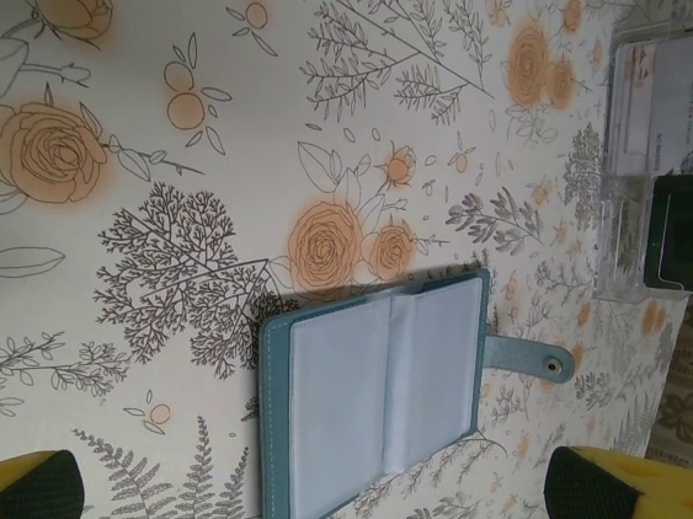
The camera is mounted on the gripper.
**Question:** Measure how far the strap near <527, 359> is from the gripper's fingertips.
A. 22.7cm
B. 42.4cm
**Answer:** A. 22.7cm

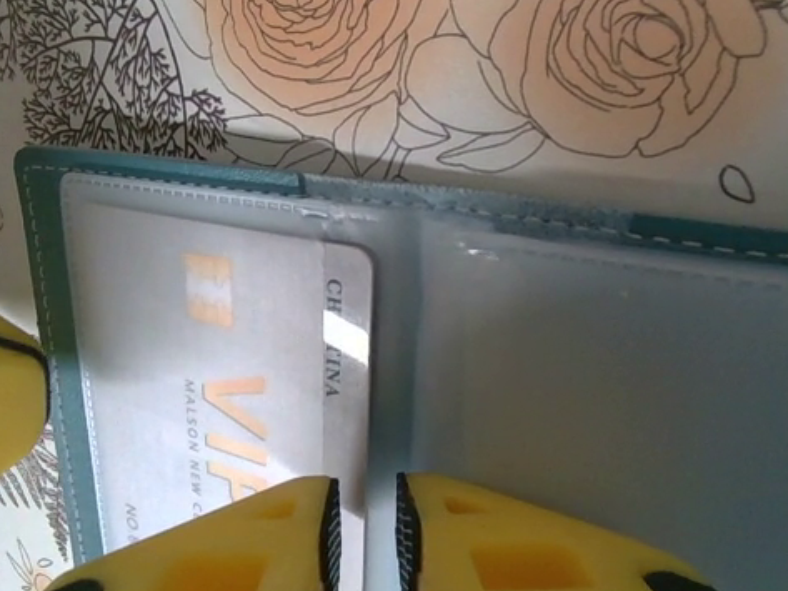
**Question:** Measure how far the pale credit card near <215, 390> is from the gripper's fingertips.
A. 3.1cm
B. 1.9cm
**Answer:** A. 3.1cm

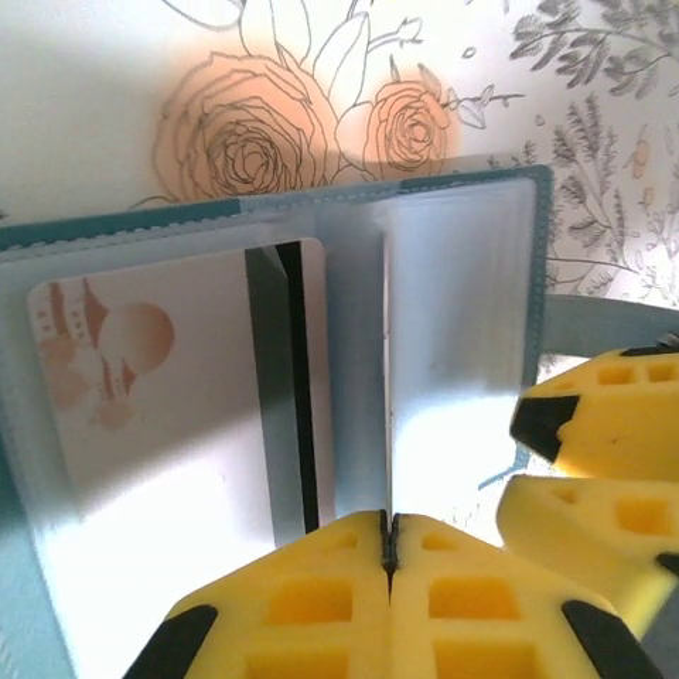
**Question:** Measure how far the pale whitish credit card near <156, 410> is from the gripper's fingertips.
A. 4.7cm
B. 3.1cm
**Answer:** A. 4.7cm

